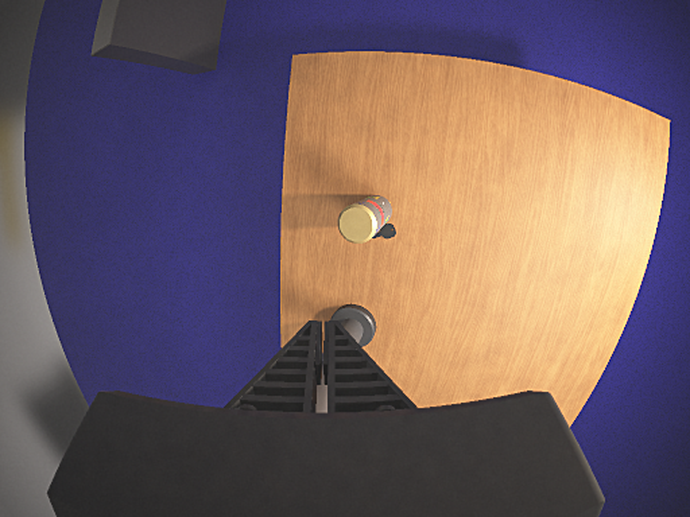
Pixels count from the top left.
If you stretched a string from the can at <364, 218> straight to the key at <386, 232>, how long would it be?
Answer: approx. 13.8cm
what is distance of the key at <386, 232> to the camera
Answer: approx. 51.9cm
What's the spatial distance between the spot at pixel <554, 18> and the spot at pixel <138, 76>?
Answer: approx. 210.0cm
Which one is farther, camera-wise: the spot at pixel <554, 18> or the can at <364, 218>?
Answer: the spot at pixel <554, 18>
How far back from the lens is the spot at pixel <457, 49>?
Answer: approx. 86.6cm
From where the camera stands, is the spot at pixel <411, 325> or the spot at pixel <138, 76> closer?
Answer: the spot at pixel <411, 325>
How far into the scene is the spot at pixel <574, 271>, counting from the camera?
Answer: approx. 43.3cm
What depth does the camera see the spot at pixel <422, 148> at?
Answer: approx. 46.3cm
